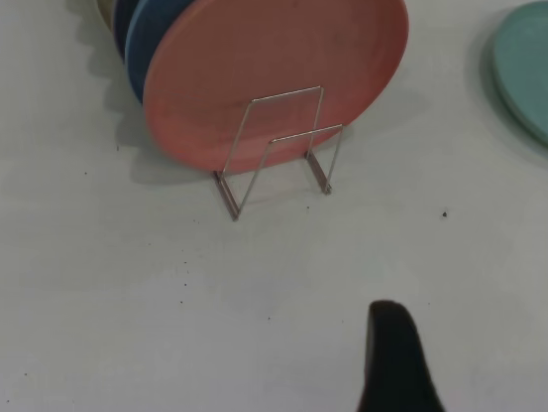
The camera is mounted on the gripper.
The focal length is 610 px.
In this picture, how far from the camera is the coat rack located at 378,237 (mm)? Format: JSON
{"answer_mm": null}

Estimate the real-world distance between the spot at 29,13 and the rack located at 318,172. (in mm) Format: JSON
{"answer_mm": 294}

